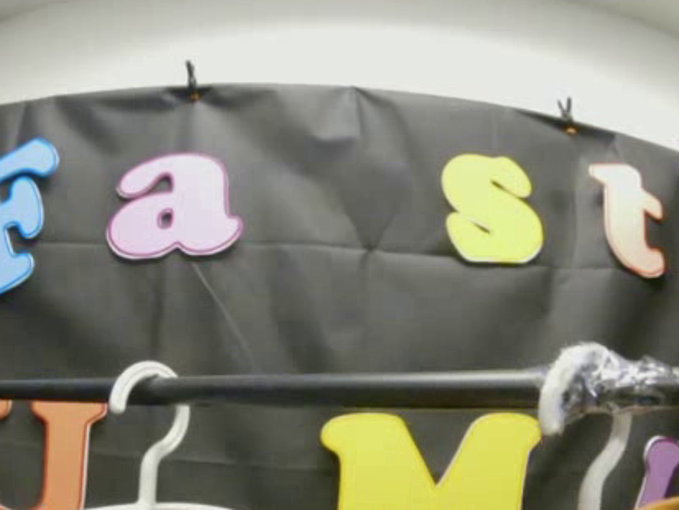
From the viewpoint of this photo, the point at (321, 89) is 99.4 cm away.
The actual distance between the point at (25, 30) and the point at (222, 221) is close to 149.8 cm.
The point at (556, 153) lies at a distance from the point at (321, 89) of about 46.9 cm.
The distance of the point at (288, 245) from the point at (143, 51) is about 106.0 cm.
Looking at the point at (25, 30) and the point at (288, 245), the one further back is the point at (25, 30).
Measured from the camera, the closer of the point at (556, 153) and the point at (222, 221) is the point at (222, 221).
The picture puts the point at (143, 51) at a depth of 146.1 cm.
